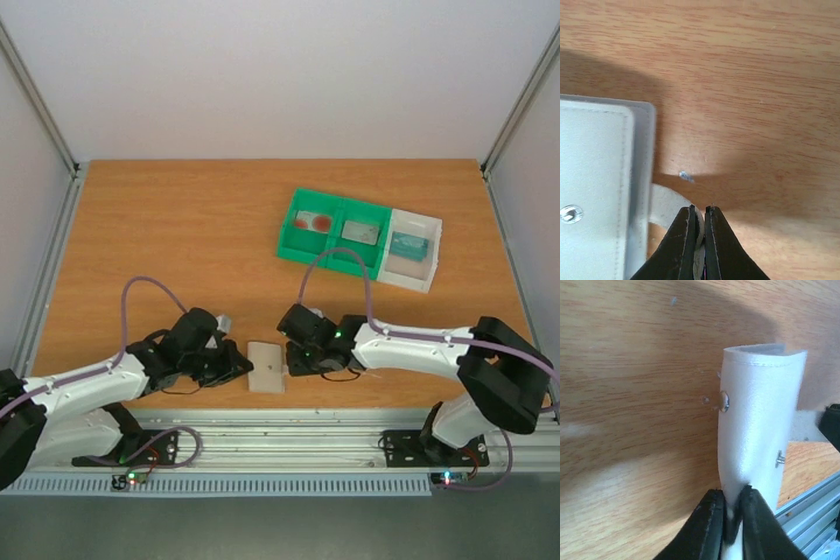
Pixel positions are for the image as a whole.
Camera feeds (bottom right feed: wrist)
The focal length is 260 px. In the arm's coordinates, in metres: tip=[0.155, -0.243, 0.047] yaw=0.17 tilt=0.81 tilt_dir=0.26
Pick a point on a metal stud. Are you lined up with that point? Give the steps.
Metal stud: pixel (725, 401)
Going straight down, the gripper lands at: (671, 461)
Offset right in the image ≈ 0.000 m
Offset up in the image ≈ 0.040 m
Image right, in the arm's axes = (cos(yaw), sin(yaw)) = (cos(0.17), sin(0.17)) = (0.986, 0.169)
Image up, in the arm's axes = (-sin(yaw), cos(yaw)) = (-0.169, 0.986)
Move = offset right × image right + offset up × image up = 0.000 × (0.986, 0.169) + 0.040 × (-0.169, 0.986) = (-0.007, 0.039) m
Goal = tip + move = (0.155, -0.243) + (-0.007, 0.039) = (0.148, -0.204) m
Length of the move = √((-0.007)² + 0.039²) = 0.040 m
Lined up (within 0.02 m)? 0.040 ≥ 0.02, so no
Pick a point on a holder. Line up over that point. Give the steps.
Holder: pixel (759, 420)
Going straight down, the gripper lands at: (671, 461)
Offset right in the image ≈ 0.005 m
Offset up in the image ≈ 0.034 m
Image right, in the arm's axes = (cos(yaw), sin(yaw)) = (cos(0.17), sin(0.17)) = (0.986, 0.169)
Image up, in the arm's axes = (-sin(yaw), cos(yaw)) = (-0.169, 0.986)
Move = offset right × image right + offset up × image up = 0.005 × (0.986, 0.169) + 0.034 × (-0.169, 0.986) = (-0.001, 0.034) m
Goal = tip + move = (0.155, -0.243) + (-0.001, 0.034) = (0.154, -0.209) m
Length of the move = √((-0.001)² + 0.034²) = 0.034 m
Lined up before the move (within 0.02 m)? 0.034 ≥ 0.02, so no
